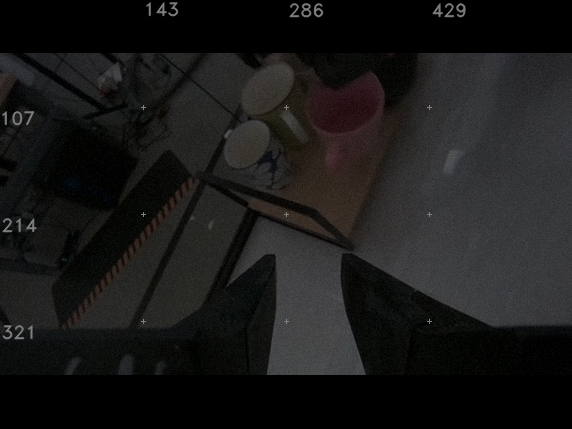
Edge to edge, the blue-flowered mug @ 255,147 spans 7 centimetres.
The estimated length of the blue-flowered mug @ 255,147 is 12 centimetres.
